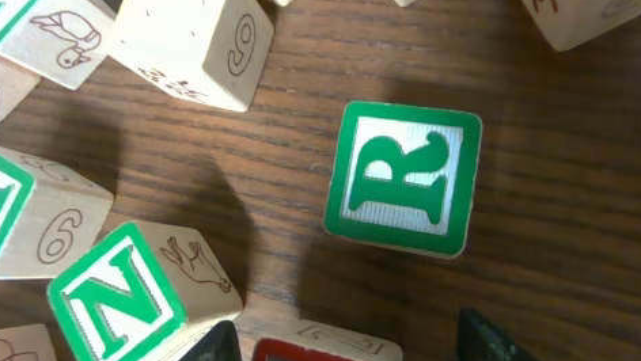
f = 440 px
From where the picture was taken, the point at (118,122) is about 15.1 centimetres away.
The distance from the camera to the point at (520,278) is 10.9 centimetres.
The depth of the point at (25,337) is 13.3 centimetres.
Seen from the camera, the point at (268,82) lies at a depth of 13.9 centimetres.
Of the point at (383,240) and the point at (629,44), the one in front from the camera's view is the point at (383,240).
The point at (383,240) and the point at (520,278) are 4.4 centimetres apart.
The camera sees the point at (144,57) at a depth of 11.5 centimetres.
